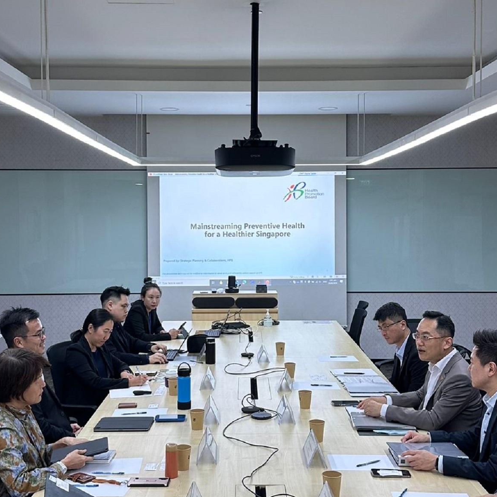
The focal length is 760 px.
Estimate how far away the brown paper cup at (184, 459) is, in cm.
322.7
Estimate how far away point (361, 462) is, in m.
3.387
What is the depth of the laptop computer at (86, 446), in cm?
350.6
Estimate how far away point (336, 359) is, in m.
6.066
